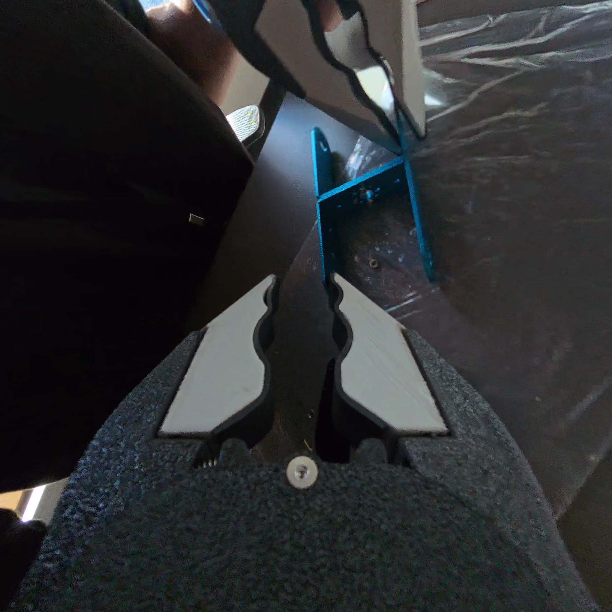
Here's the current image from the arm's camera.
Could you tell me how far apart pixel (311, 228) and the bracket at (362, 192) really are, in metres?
0.048 metres
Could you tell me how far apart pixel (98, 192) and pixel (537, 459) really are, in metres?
0.282 metres
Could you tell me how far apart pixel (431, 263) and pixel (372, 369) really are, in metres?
0.086 metres
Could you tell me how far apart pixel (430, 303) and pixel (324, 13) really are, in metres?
0.192 metres
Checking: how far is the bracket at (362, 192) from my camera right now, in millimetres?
162 millimetres
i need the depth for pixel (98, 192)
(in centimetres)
17.9 centimetres
